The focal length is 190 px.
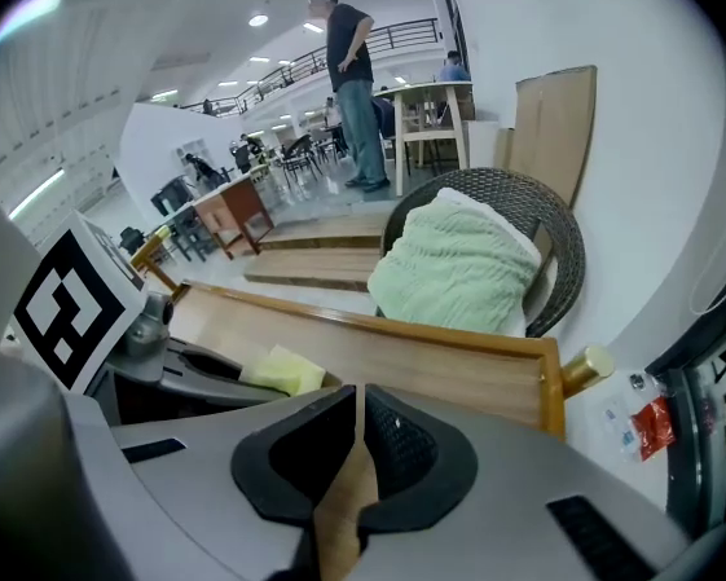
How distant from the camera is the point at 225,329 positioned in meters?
0.236

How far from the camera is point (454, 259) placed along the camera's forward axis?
0.408 m

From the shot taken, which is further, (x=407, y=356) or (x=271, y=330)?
(x=271, y=330)

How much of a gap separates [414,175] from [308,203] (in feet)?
3.741

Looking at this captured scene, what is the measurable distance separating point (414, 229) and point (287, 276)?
1.099 meters

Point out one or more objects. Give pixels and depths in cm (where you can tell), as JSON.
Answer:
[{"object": "slit", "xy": [359, 461], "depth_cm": 11.3}, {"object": "person standing", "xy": [351, 52]}, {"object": "cloth", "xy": [284, 372], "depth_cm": 14.7}, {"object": "folded green blanket", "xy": [453, 273], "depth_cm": 38.8}]

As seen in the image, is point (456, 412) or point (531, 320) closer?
point (456, 412)

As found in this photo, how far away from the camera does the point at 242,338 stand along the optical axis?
0.217 metres

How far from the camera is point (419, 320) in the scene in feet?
1.246

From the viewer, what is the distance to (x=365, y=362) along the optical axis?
16.2 cm

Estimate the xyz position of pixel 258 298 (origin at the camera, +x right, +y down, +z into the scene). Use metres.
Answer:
(-0.139, 0.010, 0.241)

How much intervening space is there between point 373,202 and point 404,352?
1532 millimetres

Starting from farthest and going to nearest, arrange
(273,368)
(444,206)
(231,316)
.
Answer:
1. (444,206)
2. (231,316)
3. (273,368)

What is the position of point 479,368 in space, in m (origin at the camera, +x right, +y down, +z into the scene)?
(0.090, 0.060, 0.133)

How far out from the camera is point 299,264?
4.611 ft

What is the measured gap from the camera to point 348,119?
1249 millimetres

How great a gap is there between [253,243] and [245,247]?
0.719 ft

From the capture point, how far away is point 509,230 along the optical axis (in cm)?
45.0
